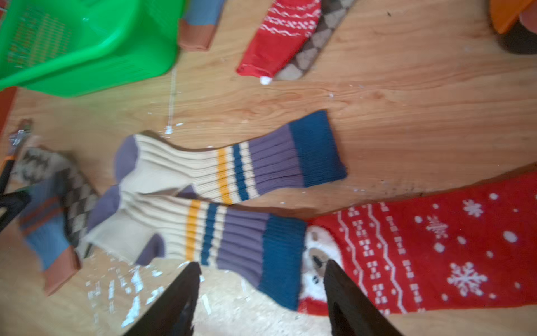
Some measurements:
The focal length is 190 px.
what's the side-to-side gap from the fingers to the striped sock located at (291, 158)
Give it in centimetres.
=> 3.0 cm to the right, approximately.
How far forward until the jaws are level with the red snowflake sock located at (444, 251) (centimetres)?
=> About 4.4 cm along the axis.
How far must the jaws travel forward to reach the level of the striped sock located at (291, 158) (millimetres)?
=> 128 mm or so.
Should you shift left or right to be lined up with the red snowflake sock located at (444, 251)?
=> Right!
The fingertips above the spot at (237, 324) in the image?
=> Yes.
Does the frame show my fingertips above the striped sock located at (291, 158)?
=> No.
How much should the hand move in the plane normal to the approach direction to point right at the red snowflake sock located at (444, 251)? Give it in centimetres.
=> The gripper should go 14.4 cm to the right and 3.7 cm down.
